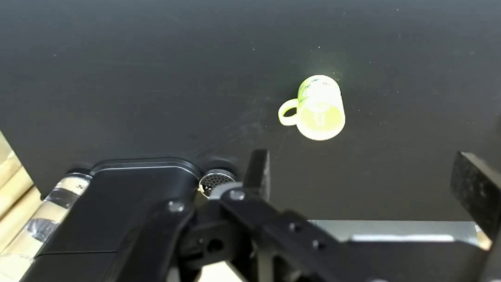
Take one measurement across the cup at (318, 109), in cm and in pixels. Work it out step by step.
Physical span ≈ 11.3 cm
Endpoints: (299, 131), (339, 87)
Span in the image = √((339 - 299)² + (131 - 87)²) = 59 px
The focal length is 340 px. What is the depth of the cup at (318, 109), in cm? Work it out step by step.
Distance = focal length × physical span / span in the image = 340 × 11.3 / 59 = 65.1 cm
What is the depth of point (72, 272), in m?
0.600
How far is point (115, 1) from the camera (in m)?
0.586
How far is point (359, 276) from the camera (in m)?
0.072
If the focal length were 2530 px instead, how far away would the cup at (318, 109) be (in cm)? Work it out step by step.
Distance = focal length × physical span / span in the image = 2530 × 11.3 / 59 = 484.6 cm
